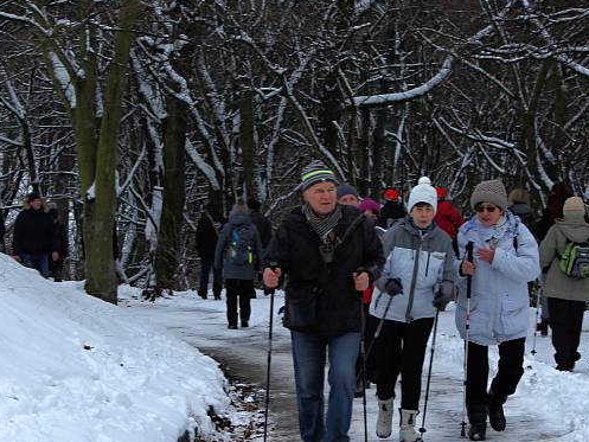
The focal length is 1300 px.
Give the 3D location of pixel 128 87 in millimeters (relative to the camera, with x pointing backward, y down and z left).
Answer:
(-32742, -3333, 4126)

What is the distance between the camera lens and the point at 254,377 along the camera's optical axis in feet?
48.3

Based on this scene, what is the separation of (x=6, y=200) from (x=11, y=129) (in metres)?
2.52

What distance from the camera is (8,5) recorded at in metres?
23.7

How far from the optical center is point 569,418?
34.5ft

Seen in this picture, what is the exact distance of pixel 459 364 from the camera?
15523 millimetres

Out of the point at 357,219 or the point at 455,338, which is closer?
the point at 357,219

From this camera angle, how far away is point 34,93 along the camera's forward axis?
4045 cm

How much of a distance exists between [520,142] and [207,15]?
1104 cm

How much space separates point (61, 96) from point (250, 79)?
353 inches

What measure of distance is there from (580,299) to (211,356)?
516cm

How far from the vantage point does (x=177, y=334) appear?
19.6m

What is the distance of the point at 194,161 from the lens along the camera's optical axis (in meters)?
32.4

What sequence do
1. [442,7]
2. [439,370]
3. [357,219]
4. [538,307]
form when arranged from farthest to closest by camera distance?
[442,7] > [538,307] > [439,370] > [357,219]

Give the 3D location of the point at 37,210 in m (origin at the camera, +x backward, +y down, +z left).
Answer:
(-26.59, -0.21, 5.19)

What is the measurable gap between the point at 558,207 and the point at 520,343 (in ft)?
24.0

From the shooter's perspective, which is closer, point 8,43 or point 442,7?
point 8,43

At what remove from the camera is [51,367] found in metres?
9.50

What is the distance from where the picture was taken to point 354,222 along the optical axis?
8884mm

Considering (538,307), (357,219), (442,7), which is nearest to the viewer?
(357,219)

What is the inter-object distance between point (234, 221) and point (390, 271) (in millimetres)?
10677

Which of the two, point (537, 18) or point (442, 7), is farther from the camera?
point (442, 7)

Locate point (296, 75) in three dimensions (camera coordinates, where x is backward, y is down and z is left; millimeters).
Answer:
(-27355, -3051, -53)
